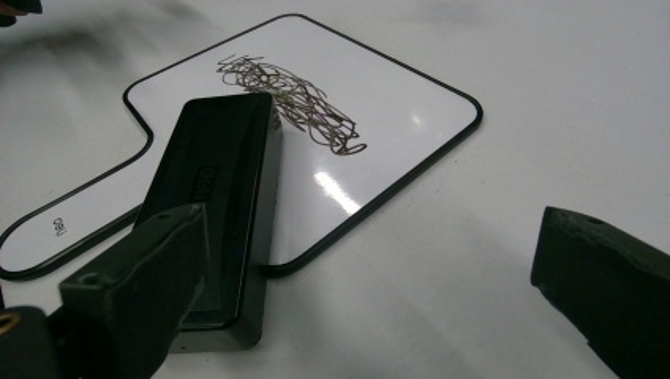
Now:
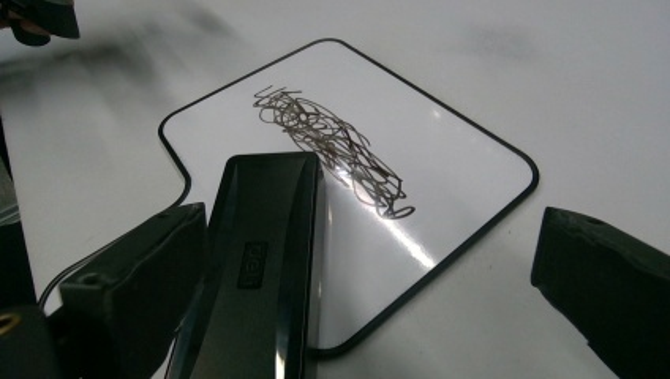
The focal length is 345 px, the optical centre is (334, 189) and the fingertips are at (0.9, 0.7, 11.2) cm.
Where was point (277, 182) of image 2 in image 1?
[230, 118]
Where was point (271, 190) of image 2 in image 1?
[224, 124]
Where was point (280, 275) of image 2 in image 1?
[230, 189]
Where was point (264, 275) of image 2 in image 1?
[214, 190]
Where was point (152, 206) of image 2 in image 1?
[115, 160]
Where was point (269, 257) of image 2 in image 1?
[220, 176]
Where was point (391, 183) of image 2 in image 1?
[345, 127]
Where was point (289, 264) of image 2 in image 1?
[239, 180]
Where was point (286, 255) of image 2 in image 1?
[236, 173]
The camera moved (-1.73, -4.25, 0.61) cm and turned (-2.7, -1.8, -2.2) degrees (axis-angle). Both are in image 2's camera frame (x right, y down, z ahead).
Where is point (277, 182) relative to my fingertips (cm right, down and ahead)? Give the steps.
Same point in image 1: (230, 118)
Lens distortion: small
Without the rotation = (230, 118) rotated by (2.7, 1.8, 2.2) degrees = (244, 98)
Shift in y = 98 - 182 = -84 px
Pixels from centre = 98 - 189 = -91 px
Depth = (focal length * move down - pixels from centre * move ahead) / shift = (345 * (-4.25) - (-91) * 0.61) / (-84) = (-1466.25 - (-55.51)) / (-84) = -1410.74 / (-84) = 16.8 cm
Right of the camera = (x - centre x) * depth / focal length = (277 - 334) * 16.8 / 345 = -2.8 cm
Down from the camera = (y - centre y) * depth / focal length = (182 - 189) * 16.8 / 345 = -0.3 cm
From the fingertips = (right, down, depth) - fingertips = (-2.8, -0.3, 16.8) - (0.9, 0.7, 11.2) = (-3.7, -1.0, 5.6) cm
Is that point where the fingertips would close? no
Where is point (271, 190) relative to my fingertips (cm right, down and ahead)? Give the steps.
Same point in image 1: (224, 124)
Lens distortion: small
Without the rotation = (224, 124) rotated by (2.7, 1.8, 2.2) degrees = (238, 104)
Shift in y = 104 - 190 = -86 px
Pixels from centre = 104 - 189 = -85 px
Depth = (focal length * move down - pixels from centre * move ahead) / shift = (345 * (-4.25) - (-85) * 0.61) / (-86) = (-1466.25 - (-51.85)) / (-86) = -1414.4 / (-86) = 16.4 cm
Right of the camera = (x - centre x) * depth / focal length = (271 - 334) * 16.4 / 345 = -3.0 cm
Down from the camera = (y - centre y) * depth / focal length = (190 - 189) * 16.4 / 345 = 0.0 cm
From the fingertips = (right, down, depth) - fingertips = (-3.0, 0.0, 16.4) - (0.9, 0.7, 11.2) = (-3.9, -0.7, 5.2) cm
Is that point where the fingertips would close? no
